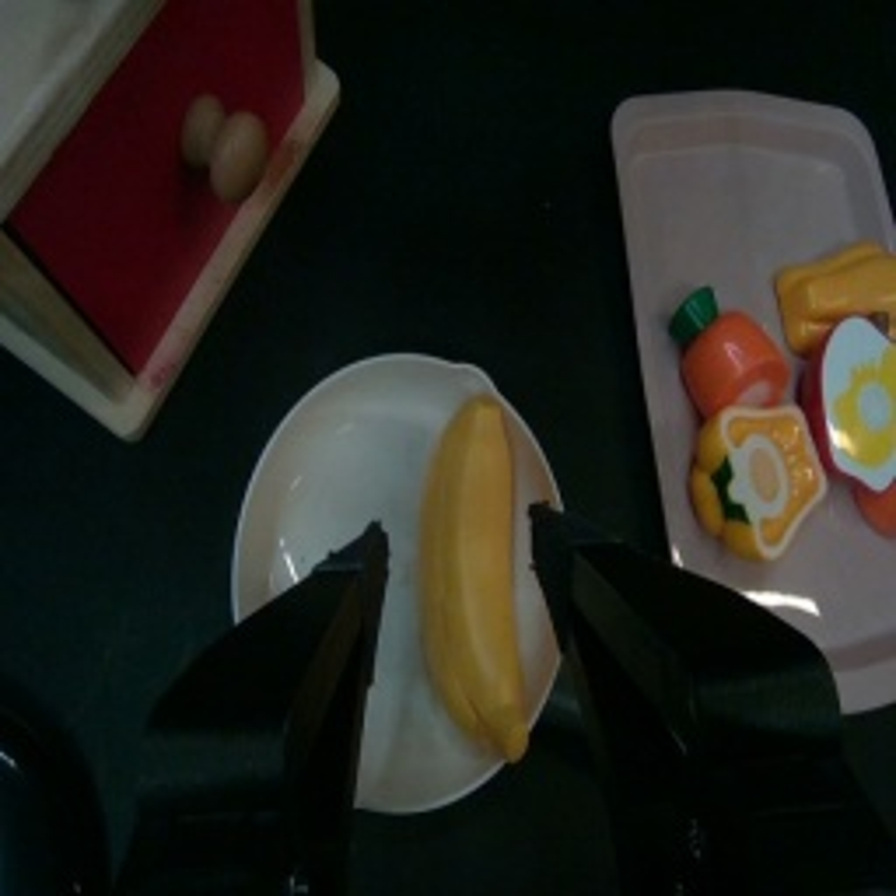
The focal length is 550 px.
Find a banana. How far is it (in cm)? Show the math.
Pixel: (488, 561)
Edge pixels: (422, 584), (513, 578)
Size in pixels = √((513 - 422)² + (584 - 578)²) = 91 px
Real size ≈ 3.3 cm
Distance from the camera = focal length × real size / size in pixels = 550 × 3.3 / 91 = 19.9 cm
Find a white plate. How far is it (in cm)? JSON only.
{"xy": [309, 526], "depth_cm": 21.5}
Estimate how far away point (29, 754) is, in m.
0.181
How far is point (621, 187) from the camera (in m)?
0.272
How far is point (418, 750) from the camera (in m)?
0.192
